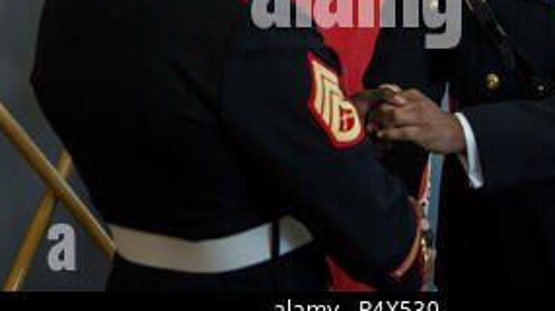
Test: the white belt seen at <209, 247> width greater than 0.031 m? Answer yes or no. yes
